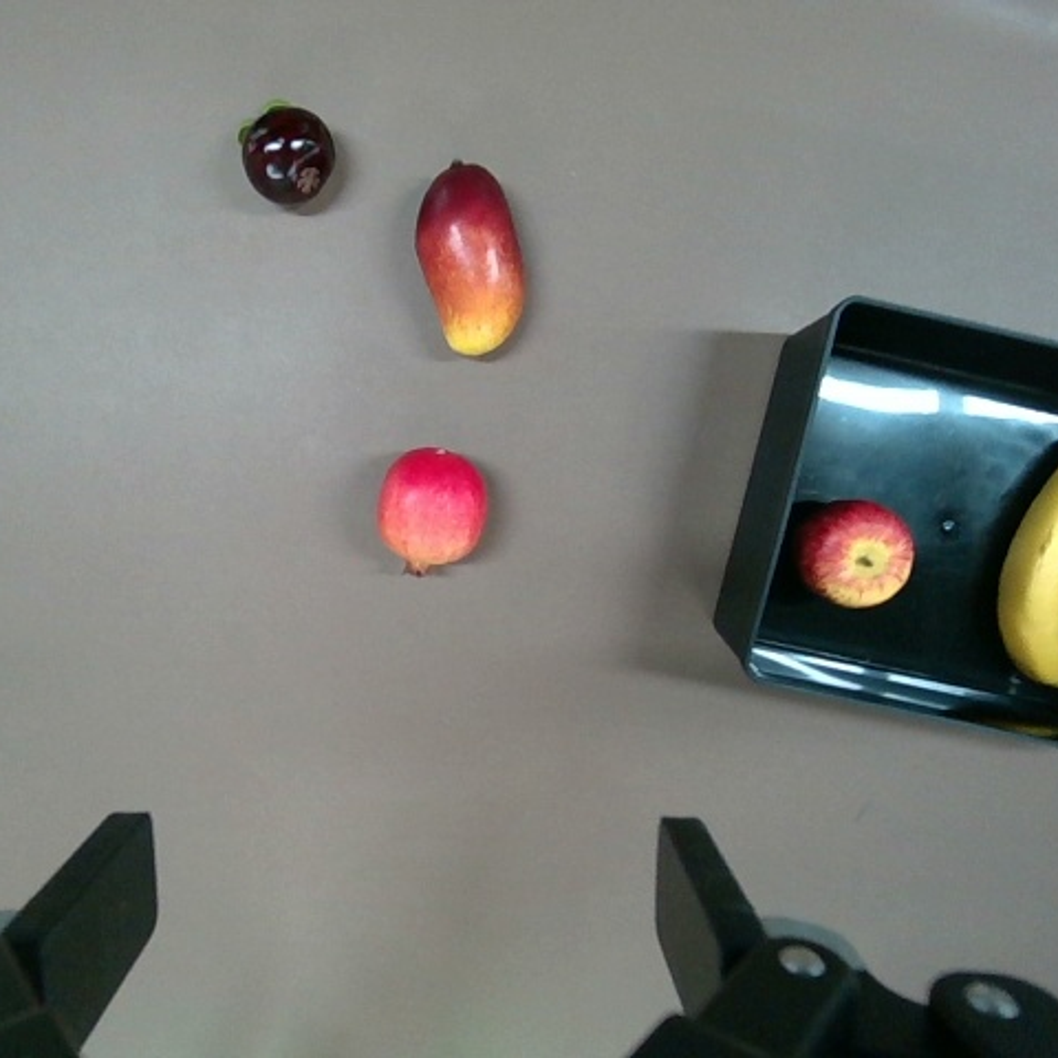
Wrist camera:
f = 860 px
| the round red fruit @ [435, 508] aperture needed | 2.9 inches. |
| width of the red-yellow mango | 2.6 inches. |
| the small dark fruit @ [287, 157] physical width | 2.3 inches. |
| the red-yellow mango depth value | 21.4 inches. |
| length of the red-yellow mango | 4.7 inches. |
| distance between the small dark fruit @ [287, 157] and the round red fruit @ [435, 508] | 9.6 inches. |
